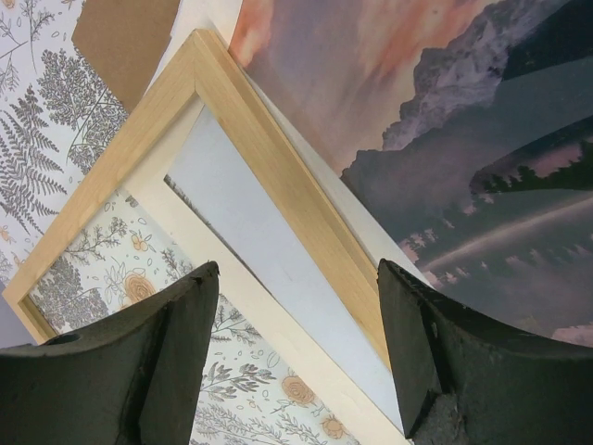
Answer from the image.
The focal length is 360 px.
Operator: In which direction and by how much should the end effector translate sideways to align with the light wooden strip at pixel (223, 87)?
[A] 0.039 m right [B] 0.039 m left
Robot: [B]
Operator: Still short of the light wooden strip at pixel (223, 87) after the jaws advance 0.07 m straight ahead?
[A] No [B] Yes
Robot: [B]
